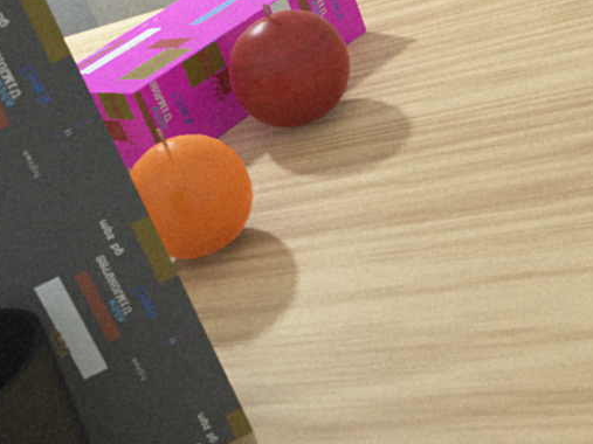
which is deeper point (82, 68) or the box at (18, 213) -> point (82, 68)
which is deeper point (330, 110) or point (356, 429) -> point (330, 110)
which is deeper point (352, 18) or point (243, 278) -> point (352, 18)
